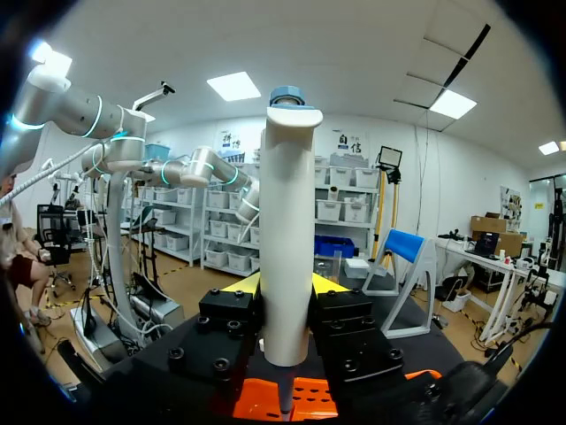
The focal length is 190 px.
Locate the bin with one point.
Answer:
[309, 398]

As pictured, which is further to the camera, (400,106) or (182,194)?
(182,194)

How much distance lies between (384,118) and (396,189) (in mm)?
1271

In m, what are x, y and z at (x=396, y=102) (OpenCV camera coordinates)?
(1.524, -1.444, 1.962)

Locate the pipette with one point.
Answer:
[288,266]

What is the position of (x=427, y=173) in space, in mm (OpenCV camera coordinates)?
(2254, -520, 2333)

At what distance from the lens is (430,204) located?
2310mm

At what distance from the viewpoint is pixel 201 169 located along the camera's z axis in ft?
2.475

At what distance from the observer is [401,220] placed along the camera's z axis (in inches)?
94.94

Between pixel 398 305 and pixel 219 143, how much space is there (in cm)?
345.8

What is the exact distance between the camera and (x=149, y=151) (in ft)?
9.279

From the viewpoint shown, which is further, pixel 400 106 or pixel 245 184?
pixel 400 106

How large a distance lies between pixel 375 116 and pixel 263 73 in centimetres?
183.2

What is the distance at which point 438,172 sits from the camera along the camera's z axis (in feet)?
7.478

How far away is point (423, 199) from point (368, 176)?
1.214 m

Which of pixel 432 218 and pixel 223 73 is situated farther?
pixel 432 218

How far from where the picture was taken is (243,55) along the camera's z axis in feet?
4.880

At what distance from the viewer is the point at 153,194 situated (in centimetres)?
286.7

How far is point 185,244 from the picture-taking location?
297.0 cm
